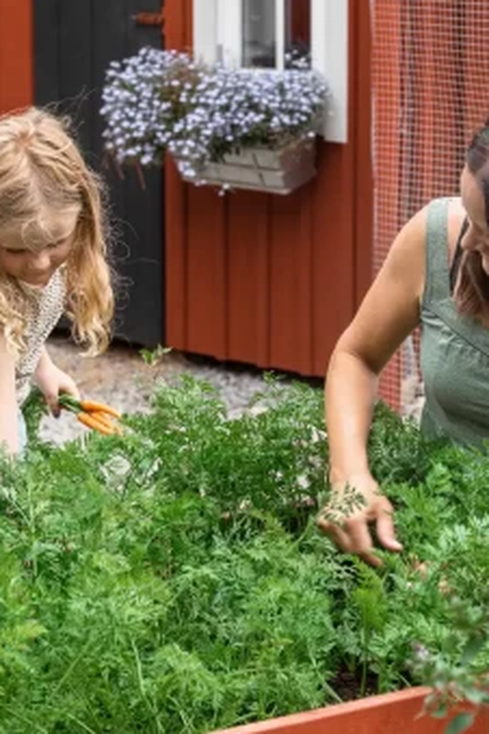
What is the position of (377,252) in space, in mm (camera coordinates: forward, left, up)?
(7538, -418, 360)

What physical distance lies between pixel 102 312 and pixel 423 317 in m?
0.74

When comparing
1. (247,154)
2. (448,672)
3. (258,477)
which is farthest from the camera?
(247,154)

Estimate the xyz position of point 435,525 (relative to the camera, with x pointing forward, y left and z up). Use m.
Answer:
(3.14, -0.25, -0.21)

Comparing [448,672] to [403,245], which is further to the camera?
[403,245]

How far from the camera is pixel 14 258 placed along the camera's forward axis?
389cm

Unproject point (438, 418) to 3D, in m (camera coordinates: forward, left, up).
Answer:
(3.67, -0.30, -0.08)

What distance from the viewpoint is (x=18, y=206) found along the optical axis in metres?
3.82

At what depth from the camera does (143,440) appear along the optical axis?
354 cm

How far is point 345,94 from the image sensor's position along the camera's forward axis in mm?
9062

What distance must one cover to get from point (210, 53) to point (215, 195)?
592 millimetres

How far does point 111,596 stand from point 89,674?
9 centimetres

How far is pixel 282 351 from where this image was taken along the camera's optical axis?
9.59m

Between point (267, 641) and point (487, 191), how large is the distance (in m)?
0.71

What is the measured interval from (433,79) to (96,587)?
4.81 m

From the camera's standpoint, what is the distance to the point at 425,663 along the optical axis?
2.51m

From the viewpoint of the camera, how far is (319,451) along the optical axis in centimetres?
367

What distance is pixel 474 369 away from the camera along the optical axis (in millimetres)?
3498

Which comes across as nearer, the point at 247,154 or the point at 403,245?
the point at 403,245

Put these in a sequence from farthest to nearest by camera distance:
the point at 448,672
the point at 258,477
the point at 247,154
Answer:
the point at 247,154, the point at 258,477, the point at 448,672

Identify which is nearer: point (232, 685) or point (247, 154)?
point (232, 685)

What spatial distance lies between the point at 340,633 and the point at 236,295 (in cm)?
665

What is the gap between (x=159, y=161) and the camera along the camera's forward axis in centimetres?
941
